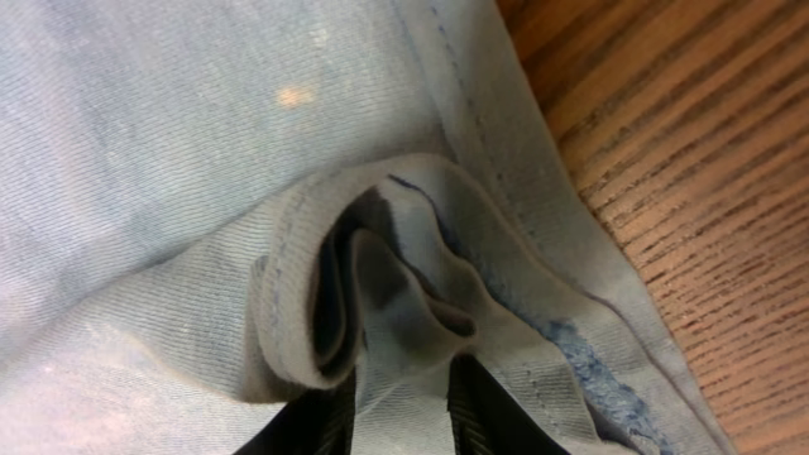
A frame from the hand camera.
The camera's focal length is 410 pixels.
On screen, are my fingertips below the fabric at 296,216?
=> Yes.
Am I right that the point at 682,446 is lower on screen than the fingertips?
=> Yes.
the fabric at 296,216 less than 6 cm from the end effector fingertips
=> Yes.
